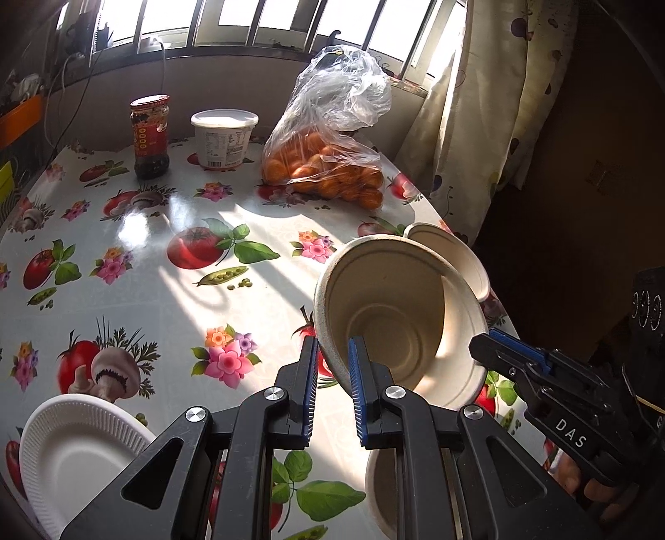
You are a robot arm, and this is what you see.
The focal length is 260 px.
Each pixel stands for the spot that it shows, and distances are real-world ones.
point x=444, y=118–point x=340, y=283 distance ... 23 inches
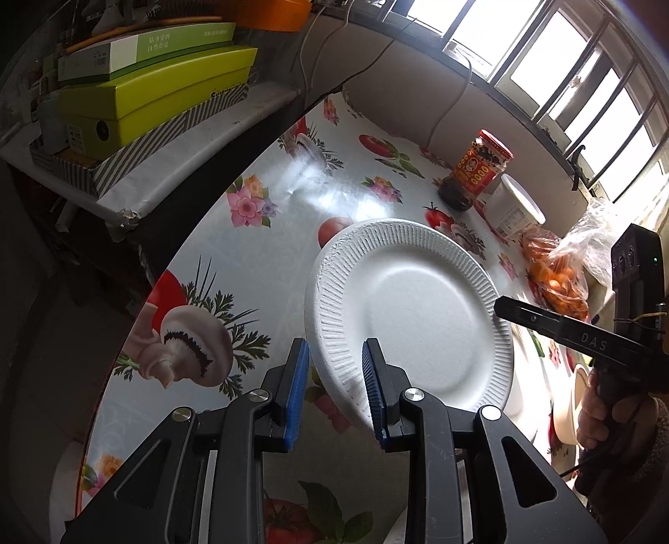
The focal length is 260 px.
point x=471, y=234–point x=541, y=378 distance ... 10 inches
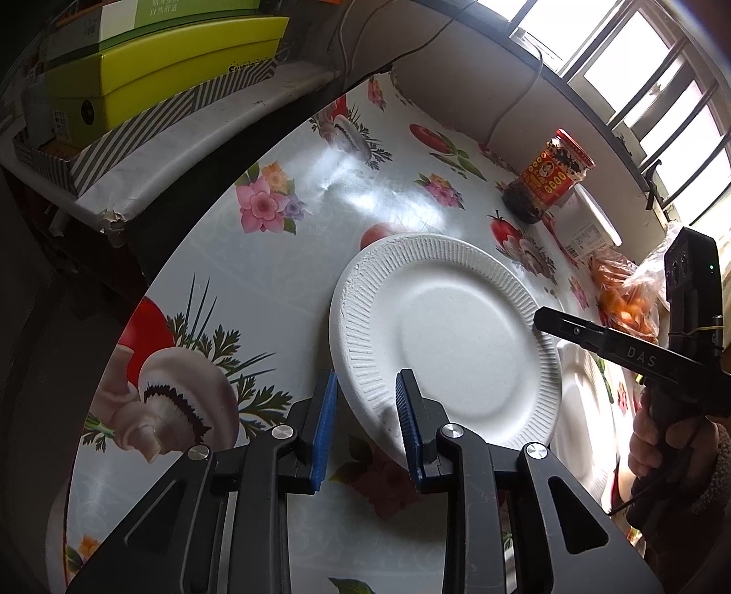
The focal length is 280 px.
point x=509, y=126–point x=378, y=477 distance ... 23 inches
